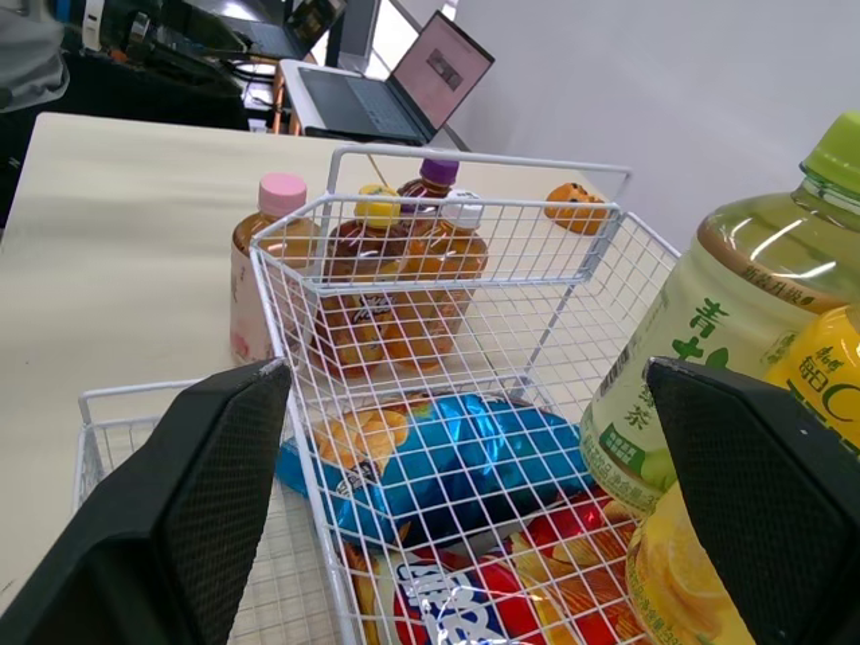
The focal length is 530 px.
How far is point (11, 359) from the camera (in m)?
0.36
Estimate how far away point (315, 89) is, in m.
1.12
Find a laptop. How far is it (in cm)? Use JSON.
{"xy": [405, 108], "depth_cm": 116.3}
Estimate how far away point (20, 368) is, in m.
0.36
